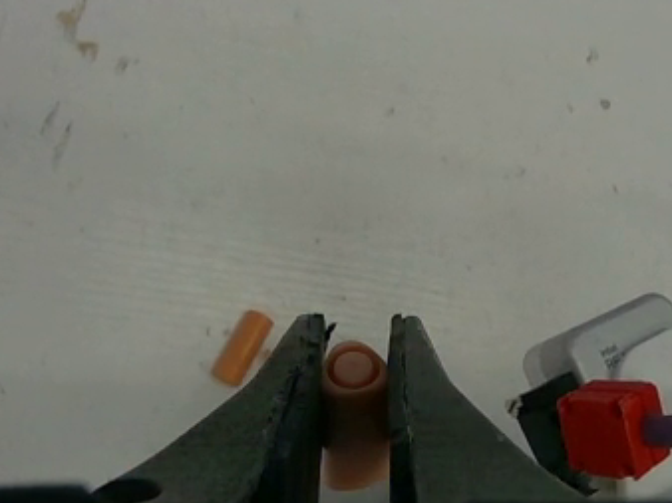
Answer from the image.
est. distance the red plug @ (611,426) to the spot at pixel (327,96):
0.218 meters
est. distance the spot at pixel (655,462) to the pale orange pen cap @ (356,380):
0.102 meters
est. distance the spot at pixel (241,136) to the spot at pixel (185,100):
0.028 meters
est. distance the spot at pixel (476,118) to the spot at pixel (114,434):
0.216 meters
measured depth of the pale orange pen cap @ (356,380):
0.124 meters
measured depth of the spot at pixel (327,96):
0.355 meters
the spot at pixel (185,100)/the red plug @ (611,426) closer to camera:
The red plug @ (611,426)
depth of the spot at pixel (609,456):
0.185 meters
